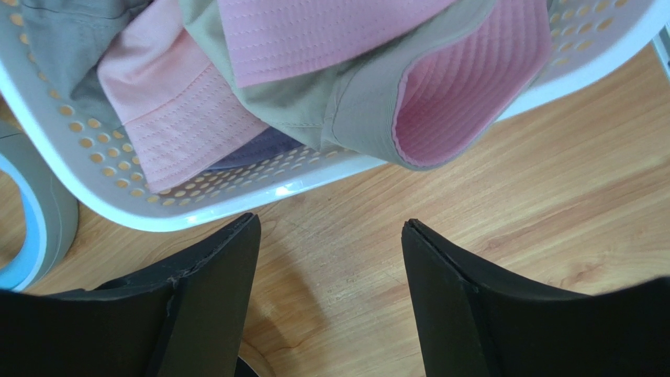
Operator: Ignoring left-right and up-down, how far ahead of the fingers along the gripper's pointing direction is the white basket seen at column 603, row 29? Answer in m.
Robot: about 0.076 m
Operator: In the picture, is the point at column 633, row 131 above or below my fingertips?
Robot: above
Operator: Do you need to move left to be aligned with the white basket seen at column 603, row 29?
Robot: no
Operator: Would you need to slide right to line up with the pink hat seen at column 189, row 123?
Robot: no
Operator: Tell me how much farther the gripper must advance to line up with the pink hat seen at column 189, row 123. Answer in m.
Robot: about 0.087 m
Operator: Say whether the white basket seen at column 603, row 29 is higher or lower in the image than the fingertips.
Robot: higher
